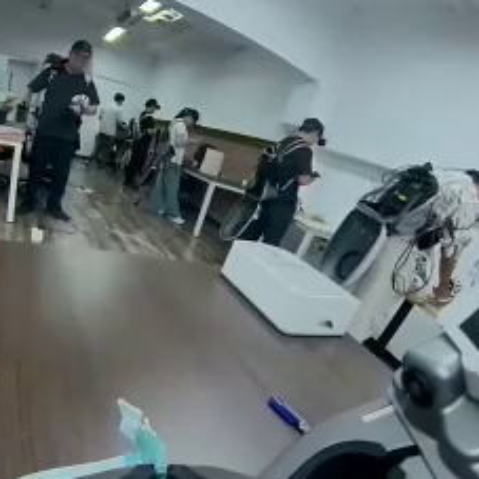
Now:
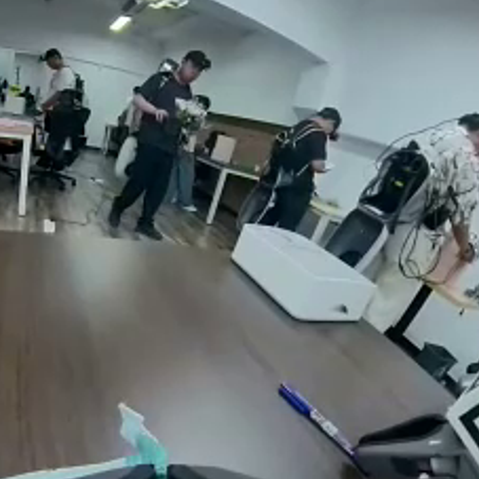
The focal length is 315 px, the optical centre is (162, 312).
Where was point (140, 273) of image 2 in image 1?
[132, 285]
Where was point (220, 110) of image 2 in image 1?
[209, 124]
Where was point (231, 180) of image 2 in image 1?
[218, 193]
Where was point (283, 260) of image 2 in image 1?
[271, 276]
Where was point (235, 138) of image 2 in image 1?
[223, 152]
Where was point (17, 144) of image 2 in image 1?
[8, 151]
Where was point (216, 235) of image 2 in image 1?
[202, 247]
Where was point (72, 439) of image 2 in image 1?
[72, 448]
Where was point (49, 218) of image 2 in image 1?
[37, 226]
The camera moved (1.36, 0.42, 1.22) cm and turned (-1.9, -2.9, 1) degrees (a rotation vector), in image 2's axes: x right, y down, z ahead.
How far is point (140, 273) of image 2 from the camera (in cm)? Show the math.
Match in image 1: (132, 285)
Lens distortion: small
With the camera's turn undone = (132, 285) rotated by (1.9, 2.9, -1) degrees = (147, 275)
Shift in x = 147 - 140 = 7 px, too small to triangulate
Estimated depth ~ 54.6 cm
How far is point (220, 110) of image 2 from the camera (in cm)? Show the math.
Match in image 1: (209, 124)
Lens distortion: too large to triangulate
Estimated depth ~ 420.5 cm
